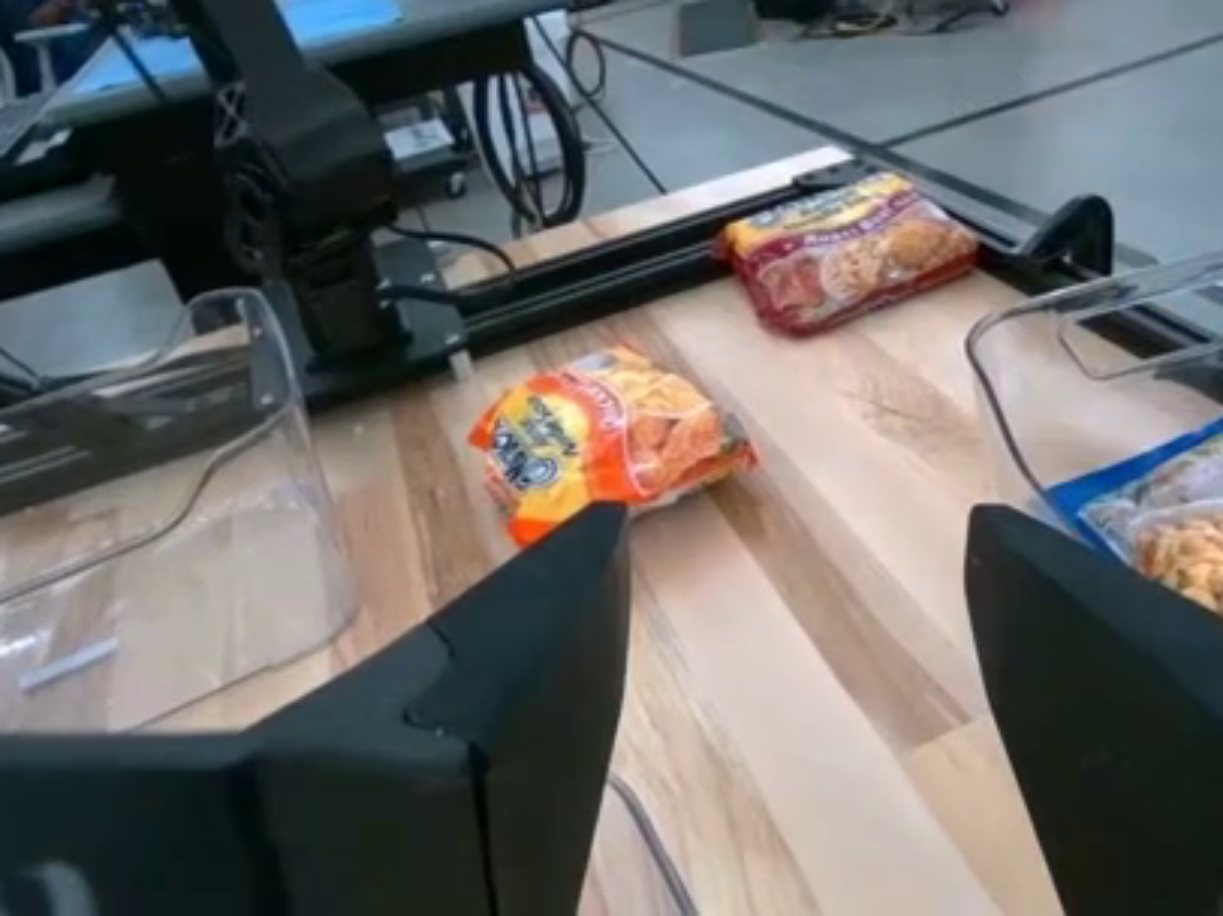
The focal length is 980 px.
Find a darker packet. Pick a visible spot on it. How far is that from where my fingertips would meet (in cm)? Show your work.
Where the fingertips would meet: pixel (821, 544), depth: about 10.9 cm
Darker packet: pixel (847, 248), depth: about 57.8 cm
Ahead = object depth - fingertip depth = 57.8 - 10.9 = 46.9 cm
Right of the fingertips: about 6.1 cm
Down from the fingertips: about -9.5 cm
Distance = sqrt(ahead^2 + right^2 + down^2) = sqrt(46.9^2 + 6.1^2 + (-9.5)^2) = 48.2 cm
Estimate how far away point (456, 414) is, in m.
0.57
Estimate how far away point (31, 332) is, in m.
0.81
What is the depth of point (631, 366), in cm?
47.4
